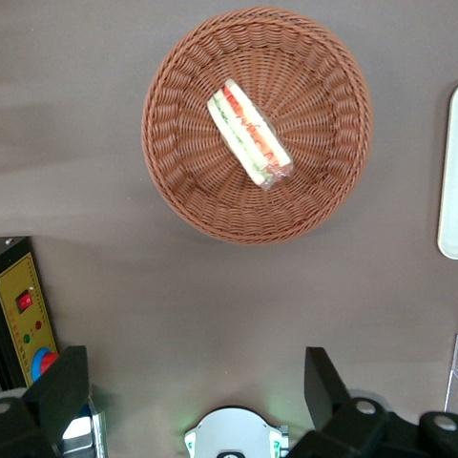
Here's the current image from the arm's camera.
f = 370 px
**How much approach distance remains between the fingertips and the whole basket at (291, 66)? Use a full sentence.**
The approach depth from the fingertips to the whole basket is about 0.354 m.

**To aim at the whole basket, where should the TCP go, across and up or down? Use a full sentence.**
To face the whole basket head-on, the hand should translate 0.098 m right and 0.214 m up.

